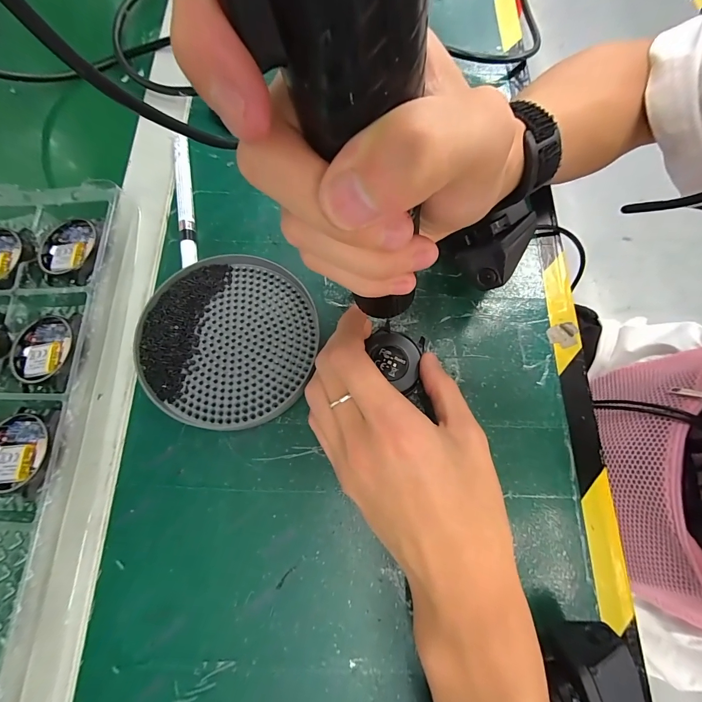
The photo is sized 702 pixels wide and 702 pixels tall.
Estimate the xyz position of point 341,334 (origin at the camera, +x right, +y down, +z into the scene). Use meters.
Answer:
(-0.005, -0.008, 0.176)

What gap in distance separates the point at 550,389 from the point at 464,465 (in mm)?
108

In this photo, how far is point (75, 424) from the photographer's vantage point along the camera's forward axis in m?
0.216

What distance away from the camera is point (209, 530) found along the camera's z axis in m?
0.204

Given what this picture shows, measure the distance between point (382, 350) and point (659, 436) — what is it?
0.268m

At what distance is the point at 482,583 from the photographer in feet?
0.509

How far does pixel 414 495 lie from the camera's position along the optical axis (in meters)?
0.156

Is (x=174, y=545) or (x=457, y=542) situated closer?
(x=457, y=542)

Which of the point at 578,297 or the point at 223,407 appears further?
the point at 578,297

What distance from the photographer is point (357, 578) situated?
0.198m

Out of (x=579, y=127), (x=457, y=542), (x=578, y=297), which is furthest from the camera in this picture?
(x=578, y=297)

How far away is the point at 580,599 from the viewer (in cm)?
19.3

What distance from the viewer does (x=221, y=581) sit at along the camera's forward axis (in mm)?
196

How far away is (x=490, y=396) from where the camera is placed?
0.750 ft

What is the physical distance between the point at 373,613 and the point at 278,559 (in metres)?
0.060

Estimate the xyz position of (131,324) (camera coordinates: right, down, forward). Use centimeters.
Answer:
(-15.2, -1.8, 24.1)

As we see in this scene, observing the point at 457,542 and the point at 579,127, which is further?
the point at 579,127

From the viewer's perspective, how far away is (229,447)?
0.218 m

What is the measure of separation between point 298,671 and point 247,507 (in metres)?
0.087

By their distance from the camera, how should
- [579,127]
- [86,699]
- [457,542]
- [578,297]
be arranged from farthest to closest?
[578,297]
[579,127]
[86,699]
[457,542]

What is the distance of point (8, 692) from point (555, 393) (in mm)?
348

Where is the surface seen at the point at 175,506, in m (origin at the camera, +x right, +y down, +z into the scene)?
(-0.105, 0.093, 0.207)

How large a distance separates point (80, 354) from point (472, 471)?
0.821ft
